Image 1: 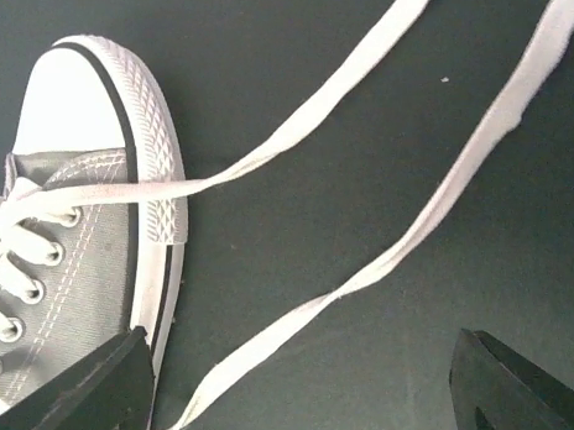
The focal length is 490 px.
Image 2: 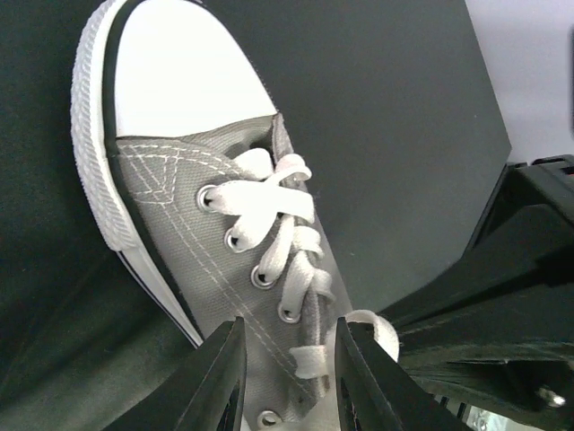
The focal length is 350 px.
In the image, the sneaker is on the left.
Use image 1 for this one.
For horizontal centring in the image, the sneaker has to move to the right.
